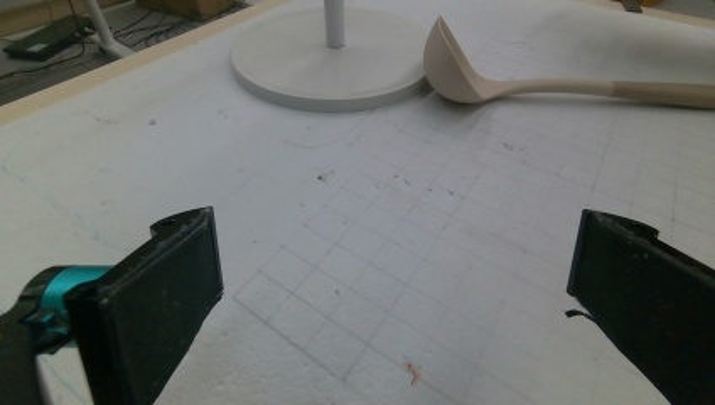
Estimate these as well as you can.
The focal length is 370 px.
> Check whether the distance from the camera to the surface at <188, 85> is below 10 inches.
no
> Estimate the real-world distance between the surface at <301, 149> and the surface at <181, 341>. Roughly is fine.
8 inches
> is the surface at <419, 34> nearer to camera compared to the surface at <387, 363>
no
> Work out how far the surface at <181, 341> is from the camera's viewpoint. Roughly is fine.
3 inches
